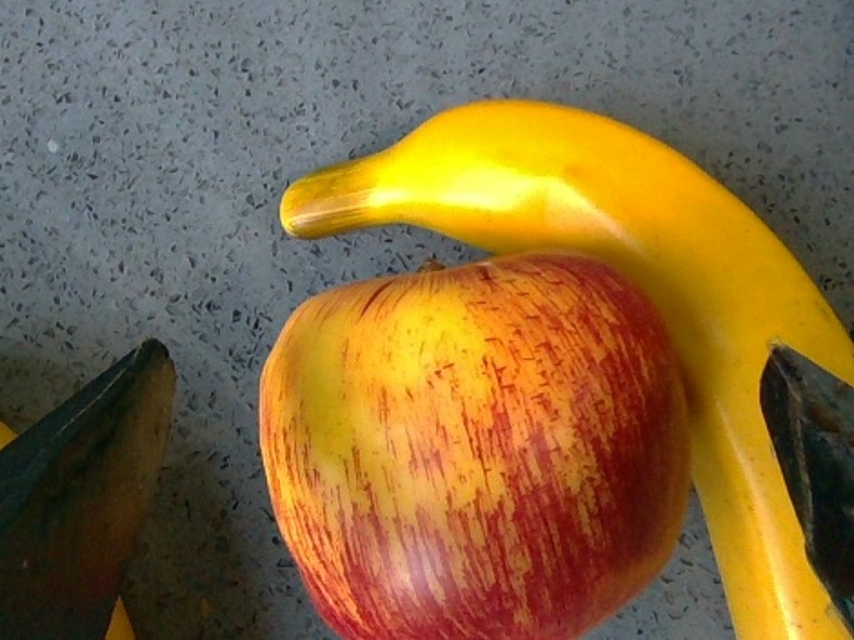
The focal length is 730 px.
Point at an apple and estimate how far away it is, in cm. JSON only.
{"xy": [475, 422], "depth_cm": 9.7}
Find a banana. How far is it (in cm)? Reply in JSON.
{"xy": [495, 175], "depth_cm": 16.1}
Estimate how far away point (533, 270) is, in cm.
11.3
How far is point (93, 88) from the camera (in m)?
0.213
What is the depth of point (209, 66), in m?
0.215
